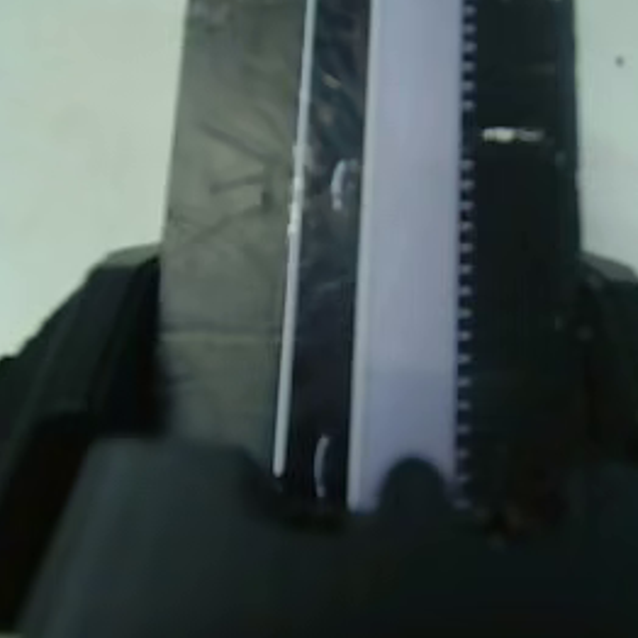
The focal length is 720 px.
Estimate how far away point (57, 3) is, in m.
0.136
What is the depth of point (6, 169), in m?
0.122
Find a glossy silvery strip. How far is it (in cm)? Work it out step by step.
Position in the image: (412, 198)
Edge pixels: (362, 204), (459, 207)
Size in pixels = √((459 - 362)² + (207 - 204)²) = 97 px
Physical size ≈ 1.3 cm
Distance from the camera = focal length × physical size / size in pixels = 720 × 1.3 / 97 = 9.6 cm
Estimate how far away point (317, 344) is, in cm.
9.0
